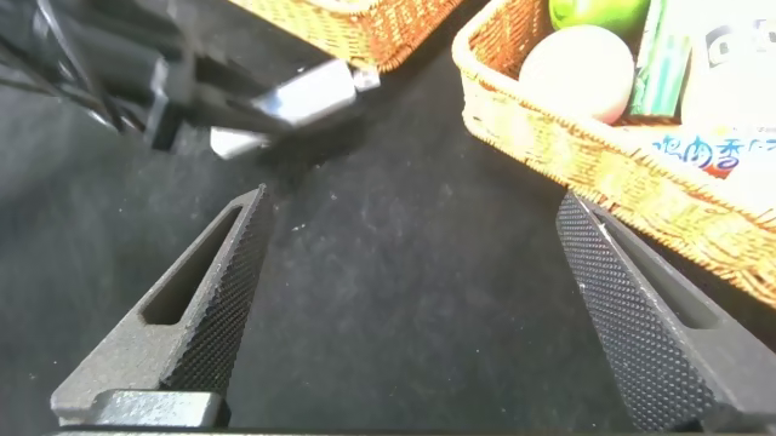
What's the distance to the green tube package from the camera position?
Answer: Looks like 235 mm.
